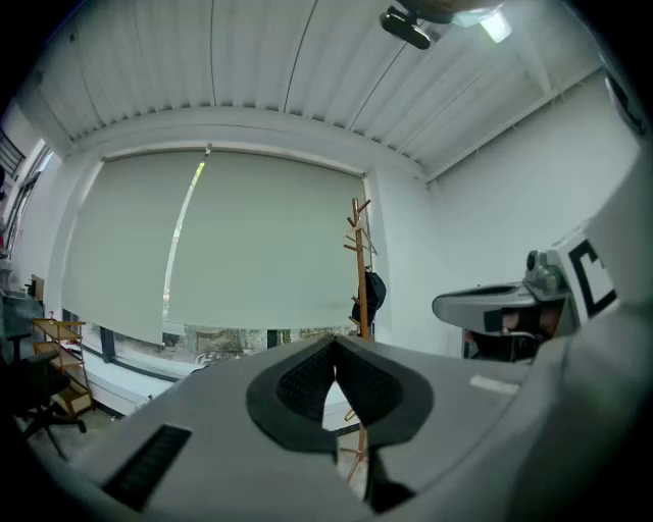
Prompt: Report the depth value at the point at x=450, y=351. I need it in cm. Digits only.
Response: 135.7

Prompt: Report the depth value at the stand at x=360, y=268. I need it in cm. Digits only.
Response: 76.8

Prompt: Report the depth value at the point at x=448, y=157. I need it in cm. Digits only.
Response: 147.5

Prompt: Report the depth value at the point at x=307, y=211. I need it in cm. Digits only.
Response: 142.0

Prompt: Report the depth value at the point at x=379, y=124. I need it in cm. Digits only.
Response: 136.5

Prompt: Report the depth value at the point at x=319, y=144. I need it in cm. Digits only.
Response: 142.4

